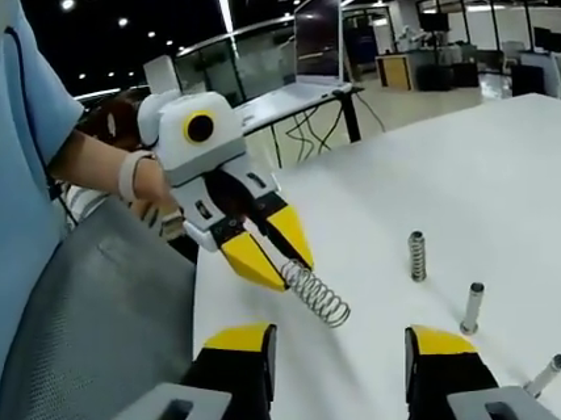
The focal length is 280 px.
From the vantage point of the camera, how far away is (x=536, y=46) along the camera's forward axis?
2.503 metres

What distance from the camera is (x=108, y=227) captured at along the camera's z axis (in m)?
0.327

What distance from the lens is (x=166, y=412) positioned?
0.054 m

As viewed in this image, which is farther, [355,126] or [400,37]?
[400,37]

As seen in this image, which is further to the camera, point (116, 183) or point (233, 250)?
point (116, 183)

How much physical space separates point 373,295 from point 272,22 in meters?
6.186

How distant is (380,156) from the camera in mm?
535

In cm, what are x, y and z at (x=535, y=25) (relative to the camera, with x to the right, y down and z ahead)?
(431.8, -343.3, 251.5)

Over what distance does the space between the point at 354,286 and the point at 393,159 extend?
1.058 feet

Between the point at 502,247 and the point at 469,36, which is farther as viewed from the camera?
the point at 469,36

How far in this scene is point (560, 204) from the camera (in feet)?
0.776

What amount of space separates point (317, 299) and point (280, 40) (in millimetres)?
6134

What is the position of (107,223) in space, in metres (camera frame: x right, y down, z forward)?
(-0.240, 0.019, 0.328)

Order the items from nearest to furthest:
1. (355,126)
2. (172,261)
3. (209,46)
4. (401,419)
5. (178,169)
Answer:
1. (401,419)
2. (178,169)
3. (172,261)
4. (355,126)
5. (209,46)

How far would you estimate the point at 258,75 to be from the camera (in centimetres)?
546.2

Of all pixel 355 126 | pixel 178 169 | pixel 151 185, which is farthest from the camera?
pixel 355 126

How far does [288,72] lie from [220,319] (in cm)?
587.1

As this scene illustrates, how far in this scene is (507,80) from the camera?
311.0 cm

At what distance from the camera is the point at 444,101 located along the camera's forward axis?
128.72 inches

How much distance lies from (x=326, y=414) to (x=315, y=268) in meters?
0.179

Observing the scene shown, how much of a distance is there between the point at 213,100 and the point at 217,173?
0.211 ft

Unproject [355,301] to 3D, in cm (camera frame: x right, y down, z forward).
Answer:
(7.3, 9.3, 26.4)

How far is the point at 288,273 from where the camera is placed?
16.7 cm
